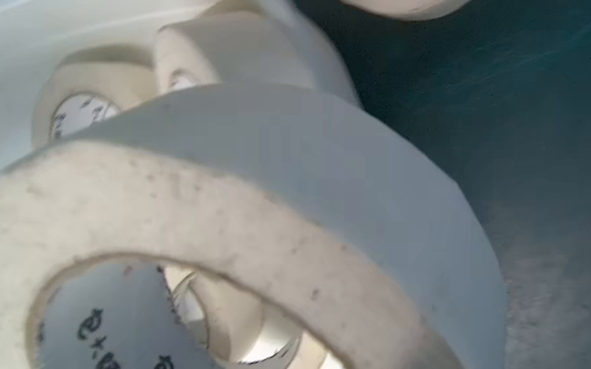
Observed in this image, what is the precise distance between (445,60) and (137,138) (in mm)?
223

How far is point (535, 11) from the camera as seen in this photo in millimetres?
226

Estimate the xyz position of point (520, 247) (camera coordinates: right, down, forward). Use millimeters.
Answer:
(138, 37, 251)

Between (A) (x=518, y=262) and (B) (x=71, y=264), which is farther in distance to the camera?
(A) (x=518, y=262)

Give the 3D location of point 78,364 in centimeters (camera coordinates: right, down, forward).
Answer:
(-4.6, 3.8, 12.1)

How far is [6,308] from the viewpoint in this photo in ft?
0.354

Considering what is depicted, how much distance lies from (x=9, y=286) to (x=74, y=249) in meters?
0.022

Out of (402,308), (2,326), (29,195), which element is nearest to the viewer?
(402,308)

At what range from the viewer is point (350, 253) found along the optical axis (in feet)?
0.209

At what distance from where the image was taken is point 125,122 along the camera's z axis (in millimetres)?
82

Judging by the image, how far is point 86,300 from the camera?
0.120 m

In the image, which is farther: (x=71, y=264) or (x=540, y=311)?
(x=540, y=311)

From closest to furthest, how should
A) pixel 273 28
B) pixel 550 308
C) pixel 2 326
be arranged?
1. pixel 2 326
2. pixel 273 28
3. pixel 550 308

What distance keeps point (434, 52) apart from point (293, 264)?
8.90 inches

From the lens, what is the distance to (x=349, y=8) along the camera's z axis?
0.283 meters

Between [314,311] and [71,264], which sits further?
[71,264]

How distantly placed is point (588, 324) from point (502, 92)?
0.474 ft

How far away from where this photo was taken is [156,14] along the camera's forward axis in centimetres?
31.3

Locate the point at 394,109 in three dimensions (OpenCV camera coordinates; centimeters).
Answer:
(6.4, -4.5, 27.9)

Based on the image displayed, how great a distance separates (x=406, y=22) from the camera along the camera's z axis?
0.266 meters

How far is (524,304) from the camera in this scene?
25.6 cm

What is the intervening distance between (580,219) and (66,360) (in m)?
0.242

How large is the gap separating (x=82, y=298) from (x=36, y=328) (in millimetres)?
11
